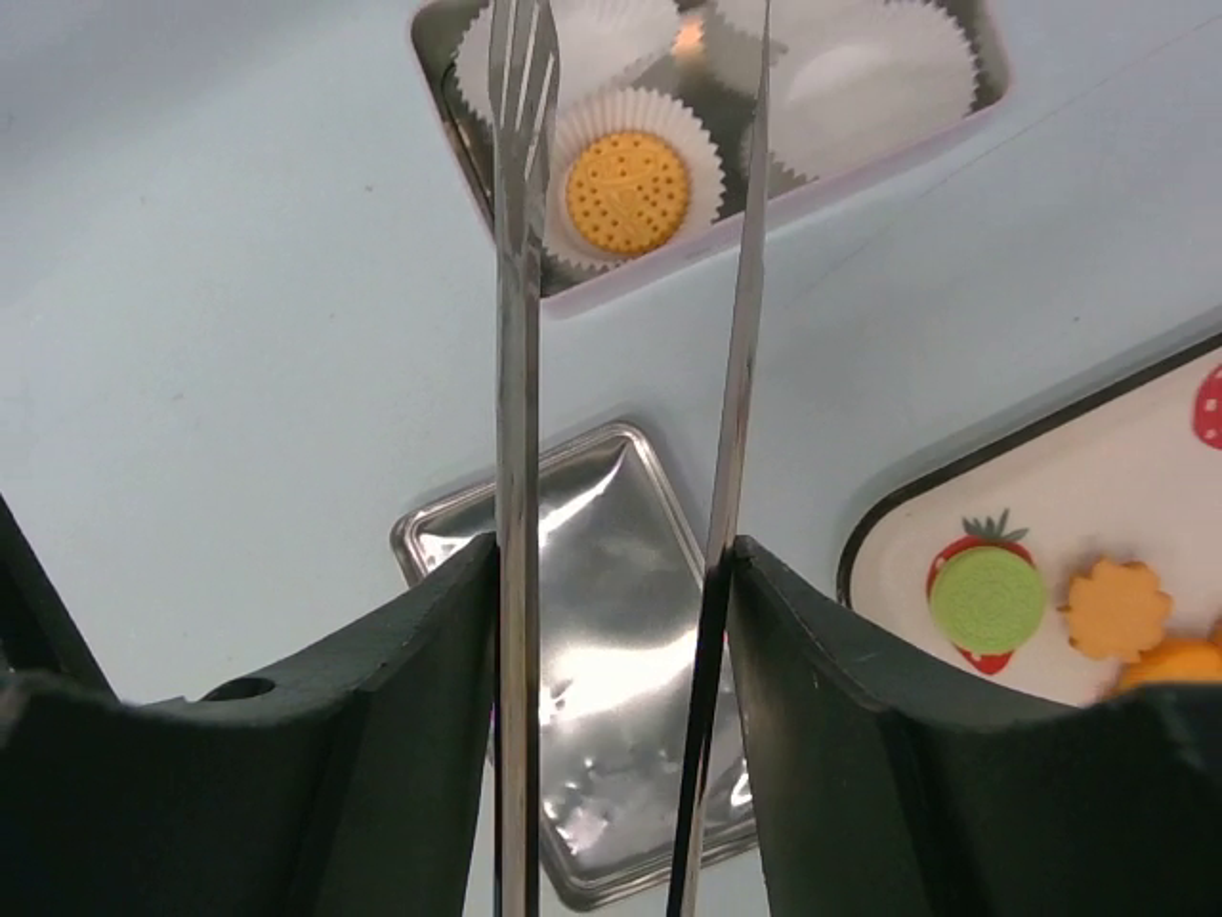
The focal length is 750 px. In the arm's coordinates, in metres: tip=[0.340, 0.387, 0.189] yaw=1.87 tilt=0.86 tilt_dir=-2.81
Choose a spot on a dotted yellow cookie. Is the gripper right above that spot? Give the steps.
Dotted yellow cookie: at (631, 190)
Where the gripper would land: (633, 490)
Error right in the image ~ 0.000 m
Error up in the image ~ 0.119 m
Image right, in the arm's axes = (cos(yaw), sin(yaw)) = (cos(1.87), sin(1.87)) = (-0.295, 0.956)
Image up, in the arm's axes = (-sin(yaw), cos(yaw)) = (-0.956, -0.295)
Move = error right * image right + error up * image up = 0.000 * (-0.295, 0.956) + 0.119 * (-0.956, -0.295) = (-0.114, -0.035) m
Goal = tip + move = (0.340, 0.387) + (-0.114, -0.035) = (0.226, 0.352) m
Length of the move = sqrt((-0.114)**2 + (-0.035)**2) = 0.119 m
Lined up (within 0.02 m)? 0.119 >= 0.02, so no
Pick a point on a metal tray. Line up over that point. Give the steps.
Metal tray: at (617, 545)
Where the gripper would land: (633, 490)
Error right in the image ~ -0.007 m
Error up in the image ~ -0.024 m
Image right, in the arm's axes = (cos(yaw), sin(yaw)) = (cos(1.87), sin(1.87)) = (-0.295, 0.956)
Image up, in the arm's axes = (-sin(yaw), cos(yaw)) = (-0.956, -0.295)
Move = error right * image right + error up * image up = -0.007 * (-0.295, 0.956) + (-0.024) * (-0.956, -0.295) = (0.025, 0.000) m
Goal = tip + move = (0.340, 0.387) + (0.025, 0.000) = (0.365, 0.387) m
Length of the move = sqrt(0.025**2 + 0.000**2) = 0.025 m
Lined up to begin with (within 0.02 m)? 0.025 >= 0.02, so no
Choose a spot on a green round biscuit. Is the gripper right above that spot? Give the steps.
Green round biscuit: at (986, 597)
Where the gripper would land: (633, 490)
Error right in the image ~ 0.146 m
Error up in the image ~ -0.045 m
Image right, in the arm's axes = (cos(yaw), sin(yaw)) = (cos(1.87), sin(1.87)) = (-0.295, 0.956)
Image up, in the arm's axes = (-sin(yaw), cos(yaw)) = (-0.956, -0.295)
Move = error right * image right + error up * image up = 0.146 * (-0.295, 0.956) + (-0.045) * (-0.956, -0.295) = (0.000, 0.153) m
Goal = tip + move = (0.340, 0.387) + (0.000, 0.153) = (0.340, 0.540) m
Length of the move = sqrt(0.000**2 + 0.153**2) = 0.153 m
Lined up (within 0.02 m)? 0.153 >= 0.02, so no
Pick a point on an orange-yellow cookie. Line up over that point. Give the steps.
Orange-yellow cookie: at (1114, 610)
Where the gripper would land: (633, 490)
Error right in the image ~ 0.195 m
Error up in the image ~ -0.049 m
Image right, in the arm's axes = (cos(yaw), sin(yaw)) = (cos(1.87), sin(1.87)) = (-0.295, 0.956)
Image up, in the arm's axes = (-sin(yaw), cos(yaw)) = (-0.956, -0.295)
Move = error right * image right + error up * image up = 0.195 * (-0.295, 0.956) + (-0.049) * (-0.956, -0.295) = (-0.011, 0.201) m
Goal = tip + move = (0.340, 0.387) + (-0.011, 0.201) = (0.329, 0.588) m
Length of the move = sqrt((-0.011)**2 + 0.201**2) = 0.201 m
Lined up to begin with (within 0.02 m)? 0.201 >= 0.02, so no
